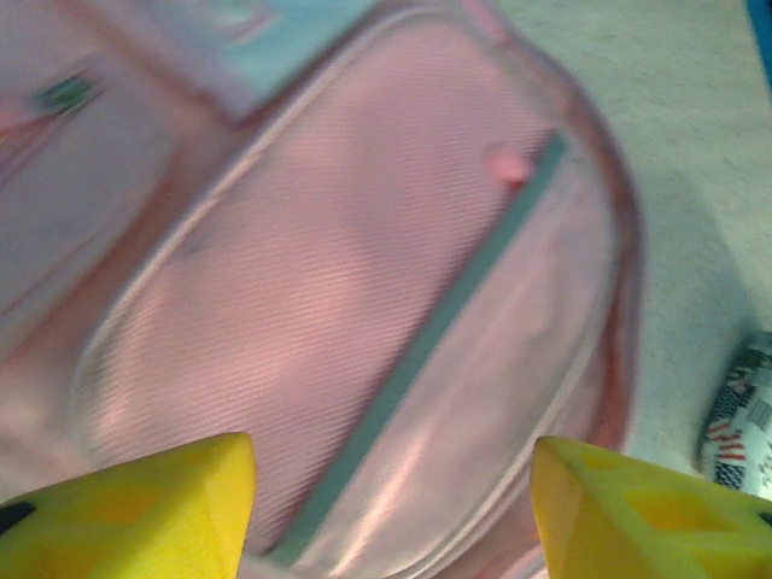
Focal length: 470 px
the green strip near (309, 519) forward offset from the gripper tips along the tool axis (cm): 3.5
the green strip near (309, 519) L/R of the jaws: left
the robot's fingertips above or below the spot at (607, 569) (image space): above
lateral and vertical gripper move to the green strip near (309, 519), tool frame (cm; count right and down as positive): -2.7, 6.5
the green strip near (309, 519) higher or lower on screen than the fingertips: lower
